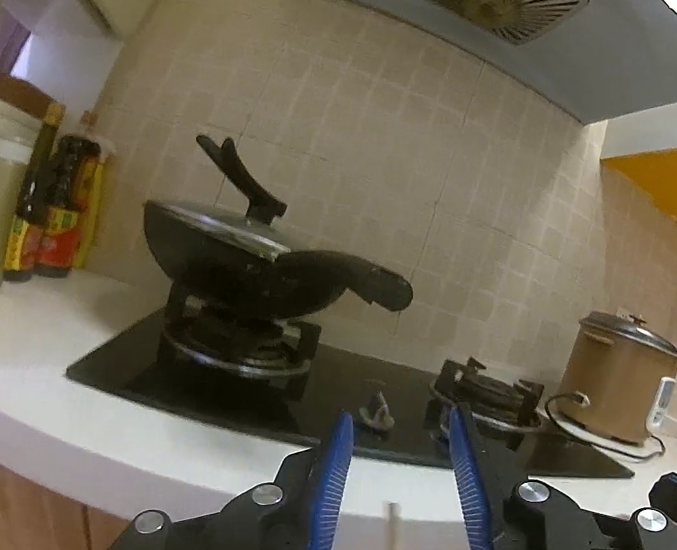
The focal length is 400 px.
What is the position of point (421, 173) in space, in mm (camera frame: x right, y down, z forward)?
(176, -226, 845)

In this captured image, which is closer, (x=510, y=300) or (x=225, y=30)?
(x=225, y=30)

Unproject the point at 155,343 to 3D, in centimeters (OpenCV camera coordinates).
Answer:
(-22.8, 7.6, 44.6)

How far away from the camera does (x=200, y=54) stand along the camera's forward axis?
74.8 centimetres

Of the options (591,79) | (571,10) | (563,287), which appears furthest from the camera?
(563,287)

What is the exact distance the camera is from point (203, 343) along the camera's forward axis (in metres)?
0.480

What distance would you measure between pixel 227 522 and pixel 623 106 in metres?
1.078

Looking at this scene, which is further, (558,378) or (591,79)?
(558,378)

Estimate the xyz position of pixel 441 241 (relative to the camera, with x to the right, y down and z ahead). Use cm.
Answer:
(22.7, -7.8, 86.4)

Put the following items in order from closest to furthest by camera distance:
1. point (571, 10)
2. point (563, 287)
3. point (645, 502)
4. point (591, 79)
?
point (645, 502)
point (571, 10)
point (591, 79)
point (563, 287)

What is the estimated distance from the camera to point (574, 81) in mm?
760

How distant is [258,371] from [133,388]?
17.1cm

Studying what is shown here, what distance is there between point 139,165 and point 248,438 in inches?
26.52

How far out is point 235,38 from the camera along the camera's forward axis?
2.481 feet

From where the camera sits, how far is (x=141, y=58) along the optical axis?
0.724 meters

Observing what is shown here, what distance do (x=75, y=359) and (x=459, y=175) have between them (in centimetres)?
81.4

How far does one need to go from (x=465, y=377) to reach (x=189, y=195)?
63.9 centimetres

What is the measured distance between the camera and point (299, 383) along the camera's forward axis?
481mm

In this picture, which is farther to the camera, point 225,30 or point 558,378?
point 558,378

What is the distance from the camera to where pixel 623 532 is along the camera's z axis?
2.04 inches

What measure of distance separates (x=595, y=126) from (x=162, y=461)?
1220mm

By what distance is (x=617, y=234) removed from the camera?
0.945m

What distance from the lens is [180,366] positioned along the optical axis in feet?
1.335
